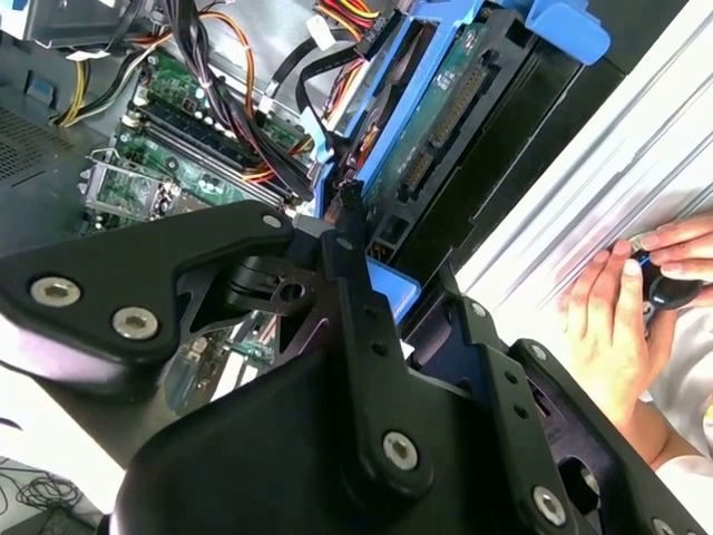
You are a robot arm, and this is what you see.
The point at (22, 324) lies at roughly 5.8 centimetres from the camera.
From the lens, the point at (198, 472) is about 5.5 centimetres away.
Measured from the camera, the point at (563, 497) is 6.9 centimetres away.
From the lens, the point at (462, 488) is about 7.1 centimetres away.
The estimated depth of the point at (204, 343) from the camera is 45.9 centimetres.
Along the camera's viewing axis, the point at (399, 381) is 7.7 centimetres out.
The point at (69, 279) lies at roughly 6.7 centimetres from the camera.
